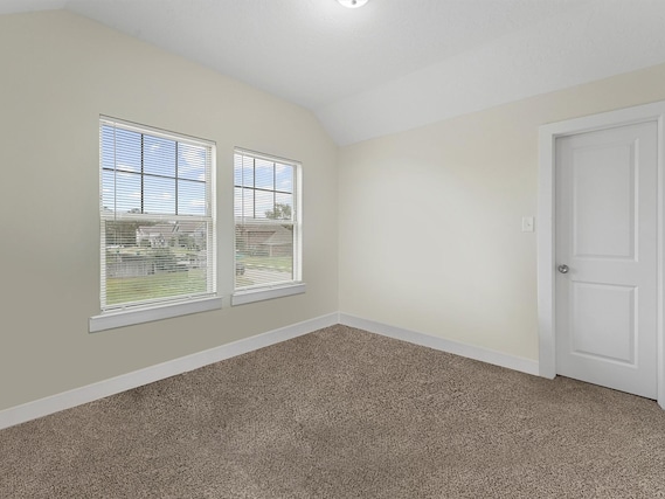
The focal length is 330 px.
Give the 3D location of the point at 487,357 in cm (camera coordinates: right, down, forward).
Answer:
(145, 100, 306)

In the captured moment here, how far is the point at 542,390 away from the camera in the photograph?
247 cm

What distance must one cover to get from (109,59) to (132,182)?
0.88m

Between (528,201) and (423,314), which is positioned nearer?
(528,201)

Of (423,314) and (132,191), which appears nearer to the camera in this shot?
(132,191)

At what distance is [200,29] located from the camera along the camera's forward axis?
239cm

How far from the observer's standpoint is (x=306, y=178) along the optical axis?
12.7 feet

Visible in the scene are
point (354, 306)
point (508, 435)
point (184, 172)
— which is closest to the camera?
point (508, 435)

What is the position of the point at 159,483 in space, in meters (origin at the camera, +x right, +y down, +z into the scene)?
(-0.82, 1.10, 1.55)

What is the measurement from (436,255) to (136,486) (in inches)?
116

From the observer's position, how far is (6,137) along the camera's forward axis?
199cm

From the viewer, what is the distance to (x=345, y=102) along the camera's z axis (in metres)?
3.60

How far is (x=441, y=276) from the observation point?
3392mm

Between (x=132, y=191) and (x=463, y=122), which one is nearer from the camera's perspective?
(x=132, y=191)

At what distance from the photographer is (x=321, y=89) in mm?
3340

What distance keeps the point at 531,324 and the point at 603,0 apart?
7.56 ft

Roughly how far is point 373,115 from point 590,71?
188 cm

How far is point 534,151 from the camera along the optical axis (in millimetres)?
2725

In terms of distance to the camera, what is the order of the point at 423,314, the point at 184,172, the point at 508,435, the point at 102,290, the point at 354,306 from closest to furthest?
the point at 508,435 → the point at 102,290 → the point at 184,172 → the point at 423,314 → the point at 354,306

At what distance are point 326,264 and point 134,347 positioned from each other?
2.25m

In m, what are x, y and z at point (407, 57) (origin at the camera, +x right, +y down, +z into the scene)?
(0.62, -1.59, 2.73)

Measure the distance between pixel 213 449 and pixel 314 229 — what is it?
2609mm

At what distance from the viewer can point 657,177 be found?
2.24m
